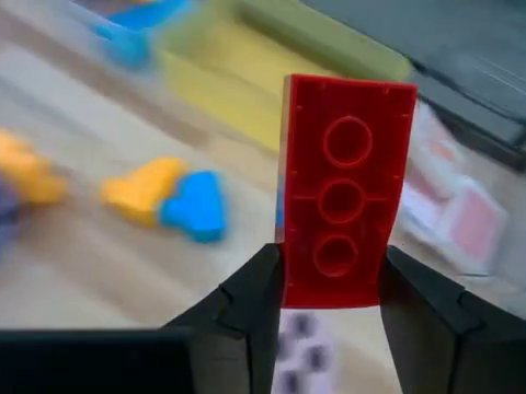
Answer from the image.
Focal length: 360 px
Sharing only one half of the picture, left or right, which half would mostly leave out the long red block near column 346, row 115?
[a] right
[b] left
b
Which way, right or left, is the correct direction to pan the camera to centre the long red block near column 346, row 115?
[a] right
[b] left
a
